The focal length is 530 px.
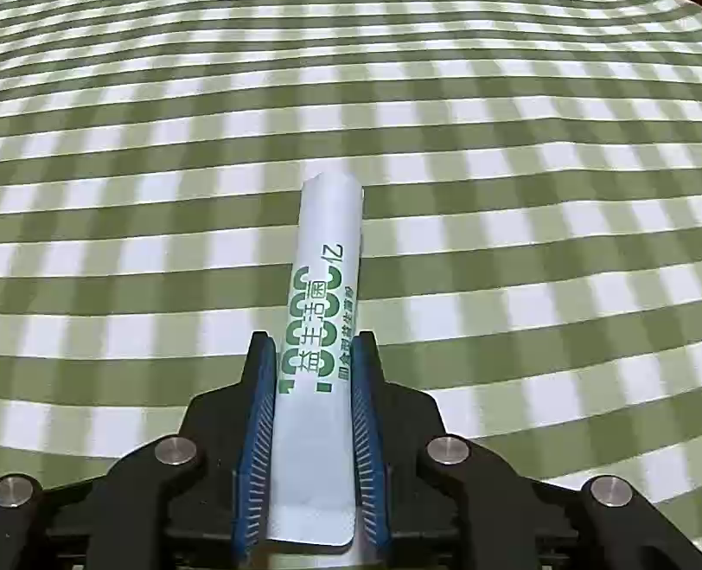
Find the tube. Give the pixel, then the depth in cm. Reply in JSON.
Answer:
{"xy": [321, 344], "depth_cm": 12.9}

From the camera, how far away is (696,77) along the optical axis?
0.219m

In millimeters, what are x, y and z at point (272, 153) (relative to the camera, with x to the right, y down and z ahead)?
(-28, -46, 183)

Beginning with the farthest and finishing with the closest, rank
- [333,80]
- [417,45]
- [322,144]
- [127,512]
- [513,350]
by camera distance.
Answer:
1. [417,45]
2. [333,80]
3. [322,144]
4. [513,350]
5. [127,512]

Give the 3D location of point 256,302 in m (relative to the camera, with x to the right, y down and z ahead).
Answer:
(-0.027, 0.005, 0.151)

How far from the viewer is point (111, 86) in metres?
0.208

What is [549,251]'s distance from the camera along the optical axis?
0.529ft

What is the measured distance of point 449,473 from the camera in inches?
2.94

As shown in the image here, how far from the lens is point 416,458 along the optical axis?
0.080 m

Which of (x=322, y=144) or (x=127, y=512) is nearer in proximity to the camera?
(x=127, y=512)

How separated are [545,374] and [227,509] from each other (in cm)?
9.9

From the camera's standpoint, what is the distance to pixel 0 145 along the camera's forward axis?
0.186 meters

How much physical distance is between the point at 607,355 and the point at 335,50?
0.574 feet

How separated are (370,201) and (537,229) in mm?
56

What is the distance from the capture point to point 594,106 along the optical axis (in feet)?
0.659

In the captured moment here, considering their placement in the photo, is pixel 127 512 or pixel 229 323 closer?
pixel 127 512

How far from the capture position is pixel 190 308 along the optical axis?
0.490ft
